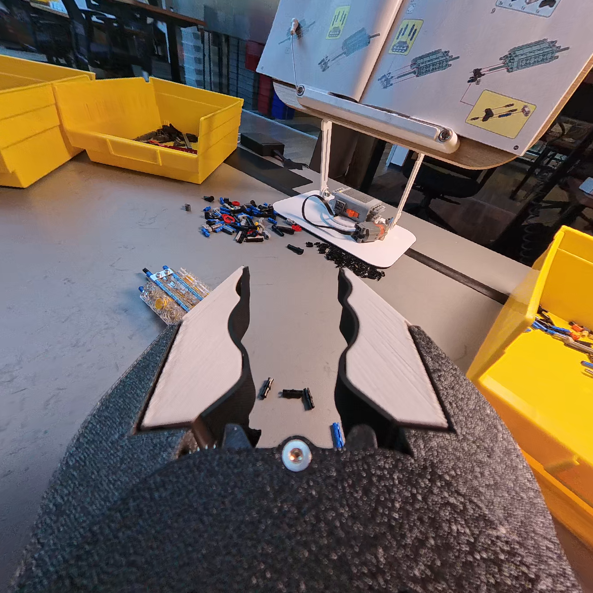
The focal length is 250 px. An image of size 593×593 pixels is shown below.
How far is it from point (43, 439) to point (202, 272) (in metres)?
0.179

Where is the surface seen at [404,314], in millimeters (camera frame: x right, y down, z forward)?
(127, 22, 292)

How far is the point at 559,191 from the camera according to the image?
7.403 ft

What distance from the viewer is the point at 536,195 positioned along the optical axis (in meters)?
1.419

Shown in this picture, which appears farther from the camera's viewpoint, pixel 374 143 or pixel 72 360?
pixel 374 143

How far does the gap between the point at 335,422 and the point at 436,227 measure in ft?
1.529

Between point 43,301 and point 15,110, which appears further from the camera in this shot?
point 15,110

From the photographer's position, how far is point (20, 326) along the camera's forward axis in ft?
0.647

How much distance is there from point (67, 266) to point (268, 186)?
0.354 meters

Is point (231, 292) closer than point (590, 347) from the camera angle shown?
Yes

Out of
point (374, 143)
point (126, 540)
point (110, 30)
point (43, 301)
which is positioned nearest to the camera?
point (126, 540)

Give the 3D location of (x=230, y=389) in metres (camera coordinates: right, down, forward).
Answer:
(-0.018, 0.026, 0.069)

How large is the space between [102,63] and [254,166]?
3243mm

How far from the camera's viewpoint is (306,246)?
360 millimetres

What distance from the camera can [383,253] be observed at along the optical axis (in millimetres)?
378

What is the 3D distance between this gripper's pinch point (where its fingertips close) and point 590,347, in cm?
37.6

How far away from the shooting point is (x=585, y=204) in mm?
1102

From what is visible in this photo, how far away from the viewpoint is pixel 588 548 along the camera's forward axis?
16.0cm

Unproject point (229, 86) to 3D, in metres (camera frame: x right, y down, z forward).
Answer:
(-1.253, -3.897, 4.620)

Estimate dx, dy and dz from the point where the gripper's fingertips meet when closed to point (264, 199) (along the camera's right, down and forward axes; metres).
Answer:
(-0.058, -0.161, 0.296)

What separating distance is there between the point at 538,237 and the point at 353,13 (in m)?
1.608

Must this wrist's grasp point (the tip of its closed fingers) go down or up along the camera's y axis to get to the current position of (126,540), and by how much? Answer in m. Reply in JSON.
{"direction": "down", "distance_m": 0.055}

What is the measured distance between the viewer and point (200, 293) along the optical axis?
228 millimetres

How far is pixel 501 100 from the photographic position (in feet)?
0.785

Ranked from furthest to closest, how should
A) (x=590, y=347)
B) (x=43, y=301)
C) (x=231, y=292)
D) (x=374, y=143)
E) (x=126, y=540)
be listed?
(x=374, y=143)
(x=590, y=347)
(x=43, y=301)
(x=231, y=292)
(x=126, y=540)

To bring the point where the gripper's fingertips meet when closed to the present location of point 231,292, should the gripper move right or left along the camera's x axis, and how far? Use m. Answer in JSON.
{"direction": "left", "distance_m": 0.029}

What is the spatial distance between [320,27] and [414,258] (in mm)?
326
